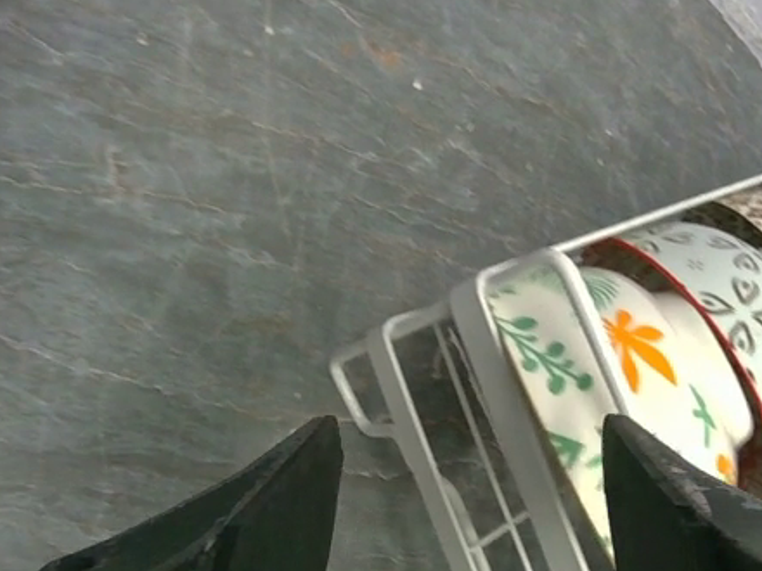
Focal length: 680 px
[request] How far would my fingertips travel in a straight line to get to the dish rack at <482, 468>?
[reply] ~6.1 in.
